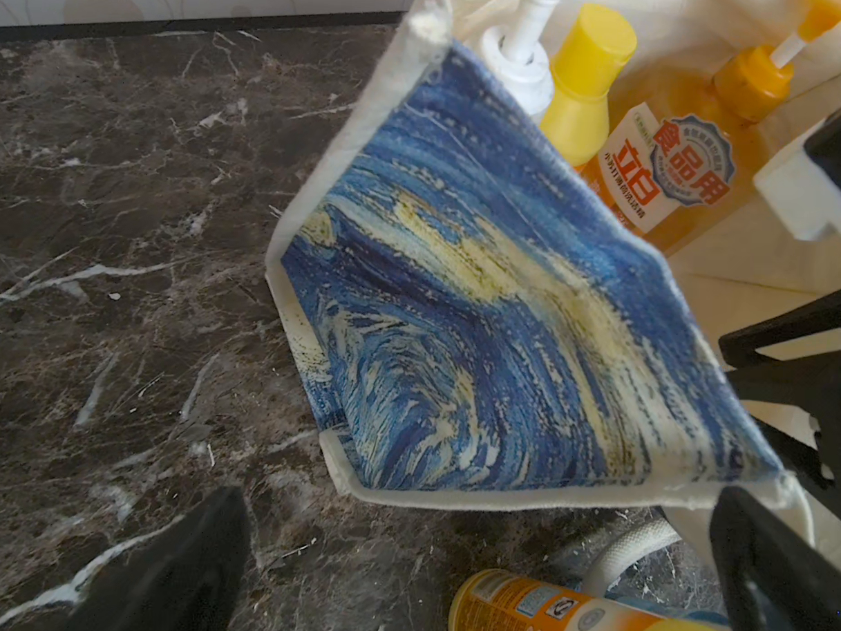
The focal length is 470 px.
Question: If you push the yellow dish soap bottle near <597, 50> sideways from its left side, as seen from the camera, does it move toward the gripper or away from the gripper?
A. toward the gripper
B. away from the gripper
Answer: B.

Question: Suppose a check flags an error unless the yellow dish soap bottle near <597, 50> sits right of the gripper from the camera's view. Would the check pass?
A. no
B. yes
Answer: B.

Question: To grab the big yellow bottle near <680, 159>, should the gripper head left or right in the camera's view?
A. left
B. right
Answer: B.

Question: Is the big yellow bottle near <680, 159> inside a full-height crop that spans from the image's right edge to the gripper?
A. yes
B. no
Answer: A.

